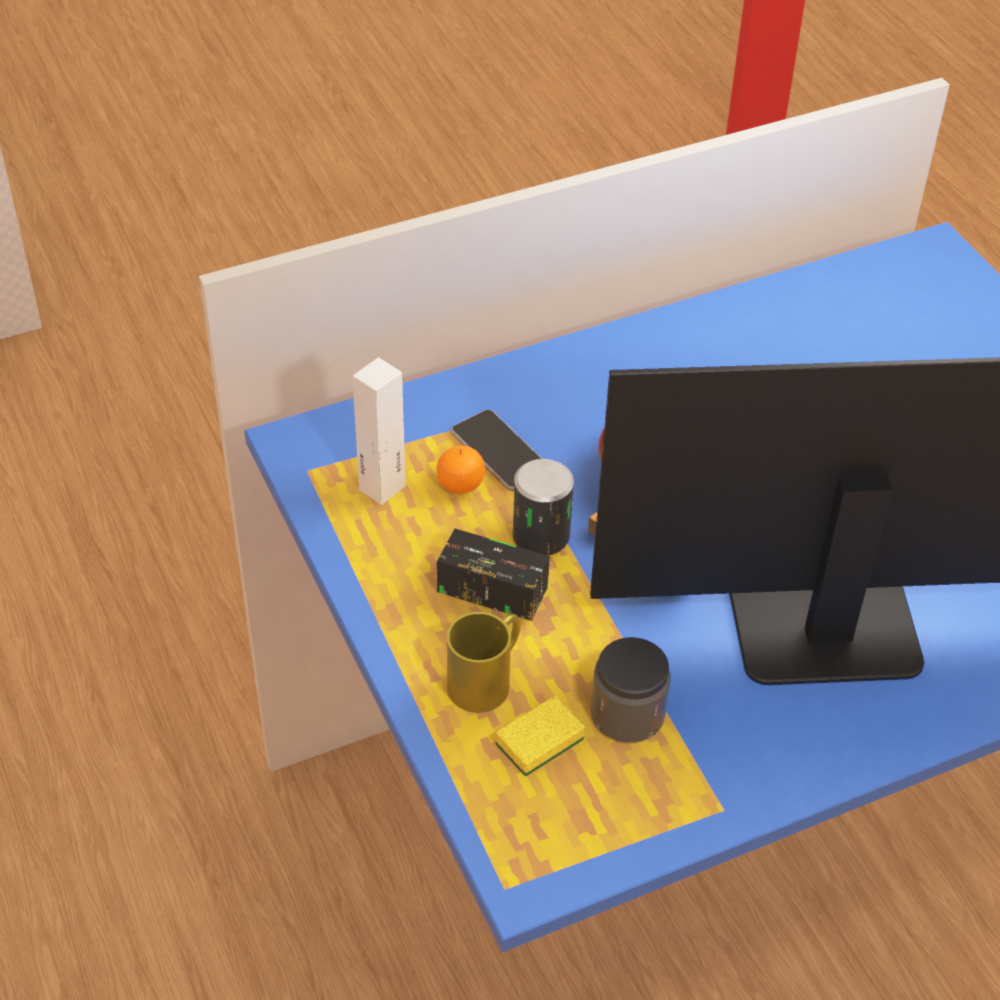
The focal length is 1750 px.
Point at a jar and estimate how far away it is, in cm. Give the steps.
Position in the image: (630, 690)
Endpoints: (624, 741), (636, 638)
Apparent size = sqrt((636 - 624)^2 + (741 - 638)^2) = 104 px
Real size ≈ 12.1 cm
Distance from the camera = focal length * real size / apparent size = 1750 * 12.1 / 104 = 203.6 cm
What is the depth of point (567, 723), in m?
2.030
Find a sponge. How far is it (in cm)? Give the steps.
Position in the image: (540, 735)
Endpoints: (507, 756), (573, 714)
Apparent size = sqrt((573 - 507)^2 + (756 - 714)^2) = 78 px
Real size ≈ 9.3 cm
Distance from the camera = focal length * real size / apparent size = 1750 * 9.3 / 78 = 208.7 cm
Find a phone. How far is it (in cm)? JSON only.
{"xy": [495, 445], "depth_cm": 236.2}
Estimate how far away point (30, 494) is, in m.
3.556
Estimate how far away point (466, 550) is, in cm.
216.4
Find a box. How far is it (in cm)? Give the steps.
Position in the image: (379, 430)
Endpoints: (356, 432), (403, 429)
Apparent size = sqrt((403 - 356)^2 + (432 - 429)^2) = 47 px
Real size ≈ 6.0 cm
Distance from the camera = focal length * real size / apparent size = 1750 * 6.0 / 47 = 223.4 cm
